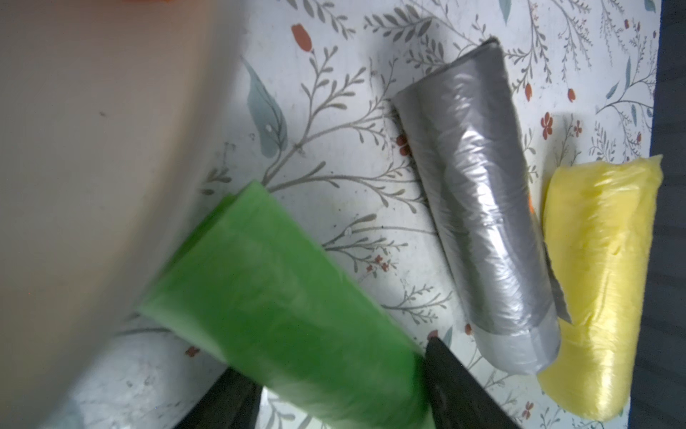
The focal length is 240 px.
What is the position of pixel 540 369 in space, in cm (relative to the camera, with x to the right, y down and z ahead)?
(9.8, 7.2, 11.8)

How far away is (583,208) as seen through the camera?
14.6cm

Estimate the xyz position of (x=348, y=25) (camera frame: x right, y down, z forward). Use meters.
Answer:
(0.003, -0.073, 0.099)

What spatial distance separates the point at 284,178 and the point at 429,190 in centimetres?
6.3

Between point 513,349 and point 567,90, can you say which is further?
point 567,90

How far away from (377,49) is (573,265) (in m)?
0.168

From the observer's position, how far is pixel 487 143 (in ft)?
0.289

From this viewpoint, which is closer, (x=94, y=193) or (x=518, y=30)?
(x=94, y=193)

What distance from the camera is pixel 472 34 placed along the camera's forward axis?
13.0 centimetres

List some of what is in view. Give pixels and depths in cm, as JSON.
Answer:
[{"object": "grey roll", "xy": [482, 207], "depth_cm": 9.5}]

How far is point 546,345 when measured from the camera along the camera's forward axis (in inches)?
4.56

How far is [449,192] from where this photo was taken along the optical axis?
0.313 feet

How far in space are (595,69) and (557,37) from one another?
61 mm

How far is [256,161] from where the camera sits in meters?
0.088

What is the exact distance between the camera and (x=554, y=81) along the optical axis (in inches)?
6.66

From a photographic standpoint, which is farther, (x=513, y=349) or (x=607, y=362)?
(x=607, y=362)

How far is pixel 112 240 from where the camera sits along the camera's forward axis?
0.072m

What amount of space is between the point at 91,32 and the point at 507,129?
0.133 m
